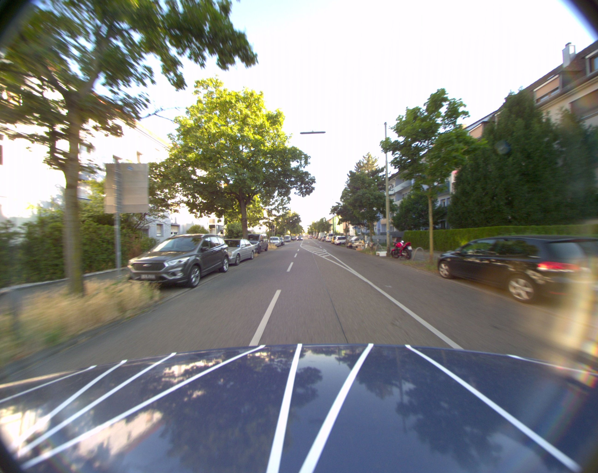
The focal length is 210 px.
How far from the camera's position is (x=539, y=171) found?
37.9 ft

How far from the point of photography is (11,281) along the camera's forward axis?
21.6ft

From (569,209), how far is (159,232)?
1292 inches

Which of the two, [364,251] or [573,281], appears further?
[364,251]

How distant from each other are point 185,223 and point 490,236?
30.0 m

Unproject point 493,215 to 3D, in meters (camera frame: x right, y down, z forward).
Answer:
(11.88, -1.42, 12.90)

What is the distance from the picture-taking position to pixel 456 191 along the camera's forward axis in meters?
16.2

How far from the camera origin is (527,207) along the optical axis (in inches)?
467

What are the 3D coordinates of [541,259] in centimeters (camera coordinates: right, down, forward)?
(497, 42, 433)

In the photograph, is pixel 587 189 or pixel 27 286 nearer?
pixel 27 286

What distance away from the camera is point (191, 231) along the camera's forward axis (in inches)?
1033

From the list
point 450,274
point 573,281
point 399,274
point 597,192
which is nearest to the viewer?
point 573,281

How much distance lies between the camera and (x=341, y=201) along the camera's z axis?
29.4 meters

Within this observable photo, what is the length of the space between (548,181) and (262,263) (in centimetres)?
1618

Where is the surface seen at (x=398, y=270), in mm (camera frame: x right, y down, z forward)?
(4484, 1465, 9626)

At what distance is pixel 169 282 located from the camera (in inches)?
227

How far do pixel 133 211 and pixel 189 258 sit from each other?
6.86 feet

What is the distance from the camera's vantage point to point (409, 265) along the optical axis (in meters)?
10.4

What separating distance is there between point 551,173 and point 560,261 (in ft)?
38.9

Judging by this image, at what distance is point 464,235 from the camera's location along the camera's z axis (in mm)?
12956

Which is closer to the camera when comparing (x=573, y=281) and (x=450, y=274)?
(x=573, y=281)

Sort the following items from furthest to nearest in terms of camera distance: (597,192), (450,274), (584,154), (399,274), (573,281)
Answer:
(597,192), (584,154), (399,274), (450,274), (573,281)

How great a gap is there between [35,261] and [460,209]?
21.8m
